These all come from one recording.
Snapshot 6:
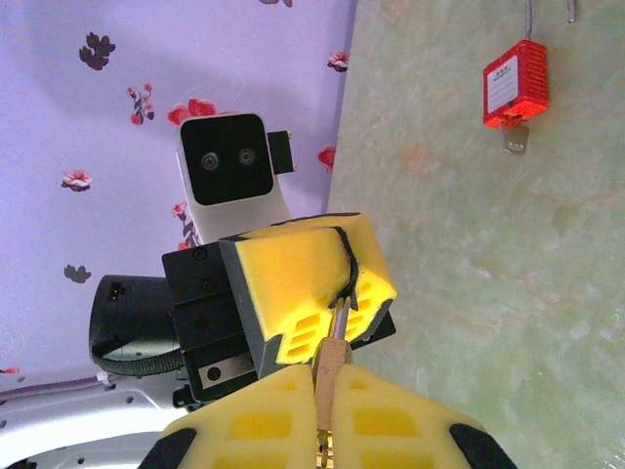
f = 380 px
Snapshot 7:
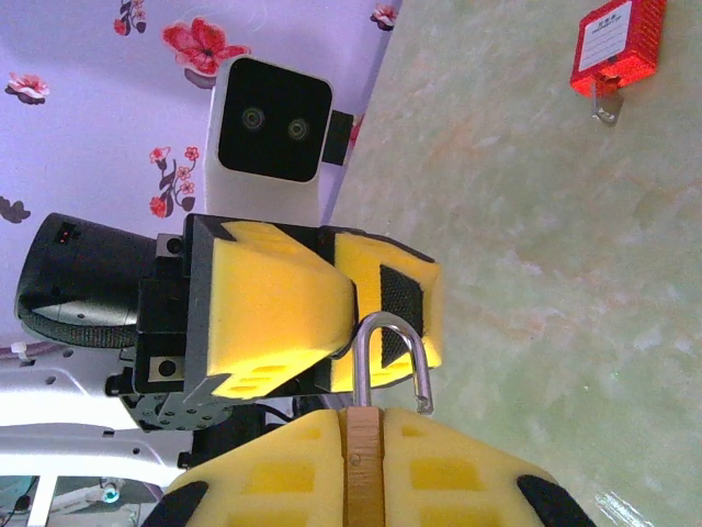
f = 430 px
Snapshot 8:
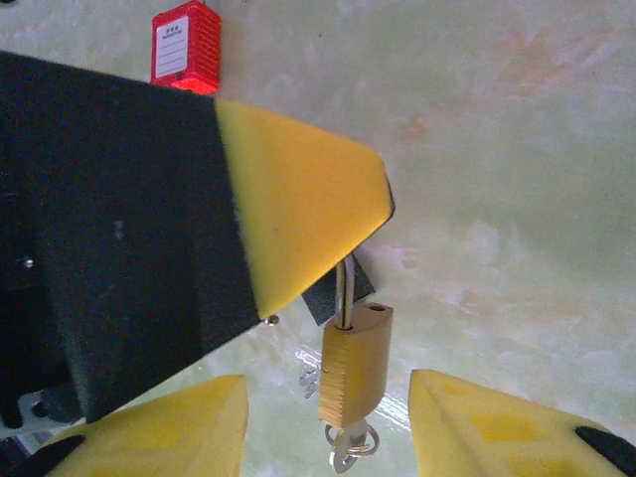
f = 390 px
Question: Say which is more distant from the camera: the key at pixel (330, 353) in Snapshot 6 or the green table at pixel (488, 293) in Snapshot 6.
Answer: green table

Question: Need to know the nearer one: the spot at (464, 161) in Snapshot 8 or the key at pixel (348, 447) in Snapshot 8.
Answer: key at pixel (348, 447) in Snapshot 8

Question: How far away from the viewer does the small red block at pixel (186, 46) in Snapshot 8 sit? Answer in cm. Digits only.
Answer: 21

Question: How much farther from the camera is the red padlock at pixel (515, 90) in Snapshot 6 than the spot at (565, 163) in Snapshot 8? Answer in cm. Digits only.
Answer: 10

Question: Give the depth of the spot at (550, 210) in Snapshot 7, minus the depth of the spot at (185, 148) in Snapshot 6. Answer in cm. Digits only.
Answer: 9

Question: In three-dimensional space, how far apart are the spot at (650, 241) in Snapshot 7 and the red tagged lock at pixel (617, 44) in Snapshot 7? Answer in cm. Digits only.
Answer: 11

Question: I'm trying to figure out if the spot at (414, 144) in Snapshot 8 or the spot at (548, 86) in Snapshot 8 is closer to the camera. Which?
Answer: spot at (548, 86) in Snapshot 8

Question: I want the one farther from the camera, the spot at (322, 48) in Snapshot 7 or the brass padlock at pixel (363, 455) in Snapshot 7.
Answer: spot at (322, 48) in Snapshot 7

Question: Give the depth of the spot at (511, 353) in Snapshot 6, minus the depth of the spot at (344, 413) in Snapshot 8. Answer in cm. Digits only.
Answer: 17

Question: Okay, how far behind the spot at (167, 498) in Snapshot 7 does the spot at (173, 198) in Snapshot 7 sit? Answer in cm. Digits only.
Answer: 58

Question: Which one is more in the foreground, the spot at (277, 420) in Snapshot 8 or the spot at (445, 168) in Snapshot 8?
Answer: spot at (445, 168) in Snapshot 8

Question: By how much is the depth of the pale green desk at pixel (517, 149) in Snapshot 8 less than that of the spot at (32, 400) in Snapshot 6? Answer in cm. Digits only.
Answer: 13

